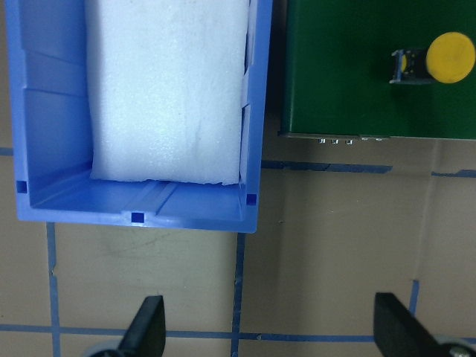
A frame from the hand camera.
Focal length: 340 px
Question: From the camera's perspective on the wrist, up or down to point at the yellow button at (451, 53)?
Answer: Up

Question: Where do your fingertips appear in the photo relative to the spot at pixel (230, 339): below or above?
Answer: Above

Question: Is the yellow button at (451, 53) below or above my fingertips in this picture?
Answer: Above

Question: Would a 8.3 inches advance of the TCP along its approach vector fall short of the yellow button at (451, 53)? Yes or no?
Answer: No

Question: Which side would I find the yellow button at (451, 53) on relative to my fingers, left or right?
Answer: Right

